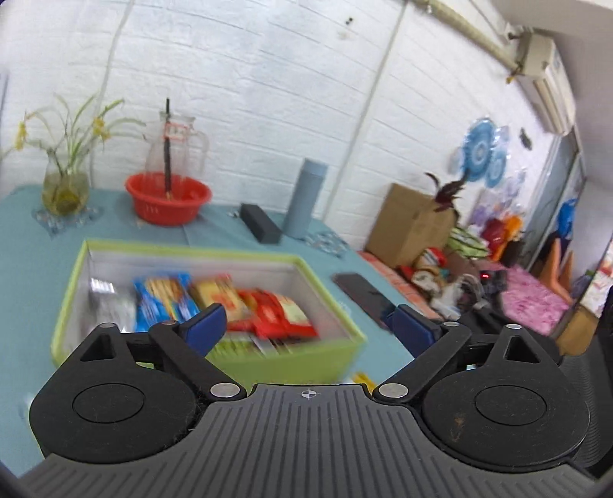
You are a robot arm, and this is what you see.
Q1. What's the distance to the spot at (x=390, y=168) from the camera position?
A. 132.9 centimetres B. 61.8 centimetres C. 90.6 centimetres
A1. C

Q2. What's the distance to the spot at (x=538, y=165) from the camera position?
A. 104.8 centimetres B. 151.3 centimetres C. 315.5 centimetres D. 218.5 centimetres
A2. B

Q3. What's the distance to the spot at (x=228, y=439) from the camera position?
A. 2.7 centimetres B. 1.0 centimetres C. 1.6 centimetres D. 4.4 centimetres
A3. D

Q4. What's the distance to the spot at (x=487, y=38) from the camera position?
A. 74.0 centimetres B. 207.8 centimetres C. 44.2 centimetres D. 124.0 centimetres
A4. A

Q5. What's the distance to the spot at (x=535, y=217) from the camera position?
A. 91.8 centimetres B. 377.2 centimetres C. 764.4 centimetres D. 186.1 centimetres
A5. D

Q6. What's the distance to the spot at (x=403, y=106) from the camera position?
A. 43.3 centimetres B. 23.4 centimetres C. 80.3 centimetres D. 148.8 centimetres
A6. C

